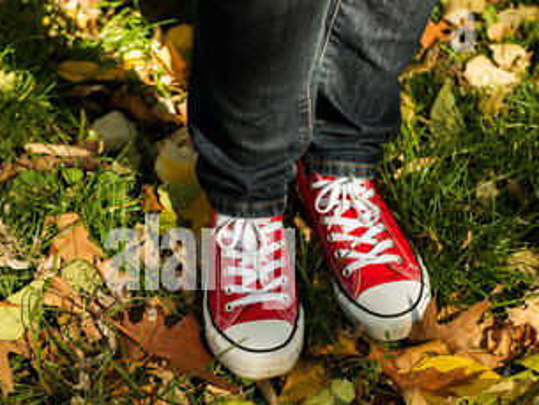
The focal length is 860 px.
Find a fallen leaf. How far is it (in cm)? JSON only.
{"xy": [446, 379], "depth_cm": 80.5}
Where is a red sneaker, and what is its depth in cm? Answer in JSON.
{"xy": [366, 255], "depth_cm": 87.6}
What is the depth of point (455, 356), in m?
0.820
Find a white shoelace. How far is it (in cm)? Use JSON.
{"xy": [364, 218], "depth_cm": 89.5}
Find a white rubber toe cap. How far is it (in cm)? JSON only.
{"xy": [257, 345], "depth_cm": 82.5}
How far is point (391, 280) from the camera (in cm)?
85.8
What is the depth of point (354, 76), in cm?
81.4
